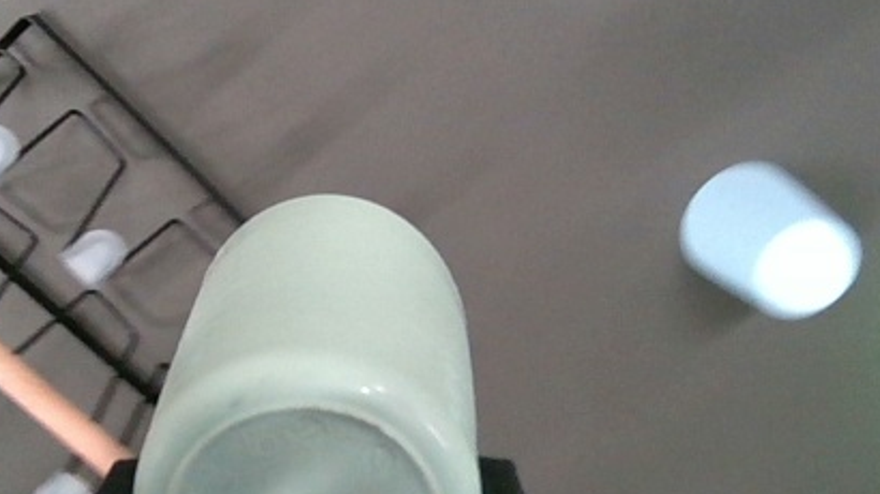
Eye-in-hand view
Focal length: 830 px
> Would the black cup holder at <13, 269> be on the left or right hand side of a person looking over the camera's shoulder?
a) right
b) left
b
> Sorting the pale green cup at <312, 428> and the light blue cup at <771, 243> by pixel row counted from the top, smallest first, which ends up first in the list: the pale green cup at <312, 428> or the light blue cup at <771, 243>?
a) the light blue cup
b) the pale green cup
a
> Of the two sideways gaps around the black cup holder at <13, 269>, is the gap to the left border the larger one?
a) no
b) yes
a
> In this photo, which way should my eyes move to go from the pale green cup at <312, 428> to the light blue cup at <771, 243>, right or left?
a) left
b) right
b
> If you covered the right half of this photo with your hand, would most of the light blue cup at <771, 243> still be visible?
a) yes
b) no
b
